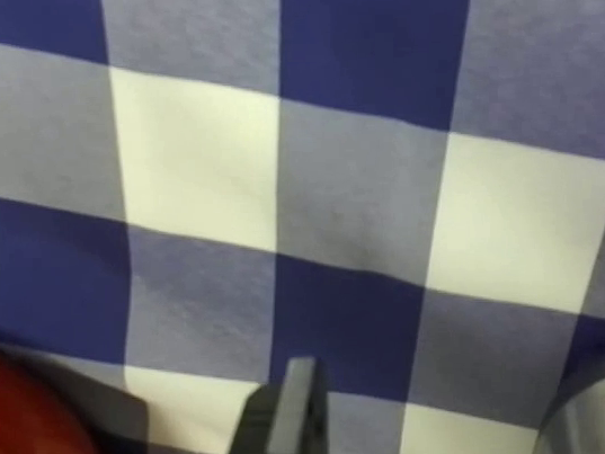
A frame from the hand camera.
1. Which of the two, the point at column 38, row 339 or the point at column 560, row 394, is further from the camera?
the point at column 38, row 339
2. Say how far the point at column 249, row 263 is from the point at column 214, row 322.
2.4 cm
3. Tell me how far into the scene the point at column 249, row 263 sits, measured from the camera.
22.5 cm
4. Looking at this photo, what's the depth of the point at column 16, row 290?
24.5 cm
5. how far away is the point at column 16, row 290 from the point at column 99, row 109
6.5 cm
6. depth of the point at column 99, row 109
21.3 cm
